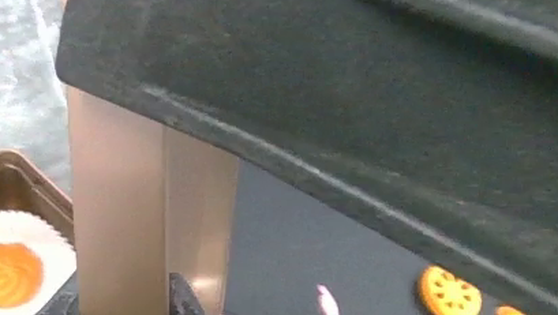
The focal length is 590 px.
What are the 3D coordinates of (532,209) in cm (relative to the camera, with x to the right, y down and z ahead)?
(2.7, 0.6, 7.0)

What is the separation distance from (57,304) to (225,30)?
6.7 cm

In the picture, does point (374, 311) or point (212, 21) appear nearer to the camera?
point (212, 21)

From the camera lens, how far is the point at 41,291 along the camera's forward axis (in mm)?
338

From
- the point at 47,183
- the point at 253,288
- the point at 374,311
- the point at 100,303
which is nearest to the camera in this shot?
the point at 100,303

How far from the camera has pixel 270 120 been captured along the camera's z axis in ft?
0.234

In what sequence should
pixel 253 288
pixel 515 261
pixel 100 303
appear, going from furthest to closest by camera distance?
pixel 253 288 → pixel 100 303 → pixel 515 261

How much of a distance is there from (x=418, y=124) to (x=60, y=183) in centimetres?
36.2

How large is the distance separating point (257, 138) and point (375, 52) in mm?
16

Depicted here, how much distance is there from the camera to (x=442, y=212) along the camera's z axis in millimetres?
69

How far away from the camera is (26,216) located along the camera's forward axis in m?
0.345

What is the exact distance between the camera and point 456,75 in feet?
0.219

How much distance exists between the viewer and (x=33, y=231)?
346mm

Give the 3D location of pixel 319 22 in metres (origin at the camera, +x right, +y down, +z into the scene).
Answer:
(0.004, -0.014, 0.067)

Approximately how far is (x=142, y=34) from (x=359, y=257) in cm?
39.2

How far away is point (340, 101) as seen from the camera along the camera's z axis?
0.070 meters

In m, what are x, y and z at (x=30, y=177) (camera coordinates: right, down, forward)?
(-0.147, 0.011, 0.330)

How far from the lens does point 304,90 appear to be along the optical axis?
0.229 ft

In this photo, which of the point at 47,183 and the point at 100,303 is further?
the point at 47,183

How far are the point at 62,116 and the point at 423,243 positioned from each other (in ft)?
1.304

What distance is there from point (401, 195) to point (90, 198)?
4.8 cm

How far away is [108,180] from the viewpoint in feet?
0.293
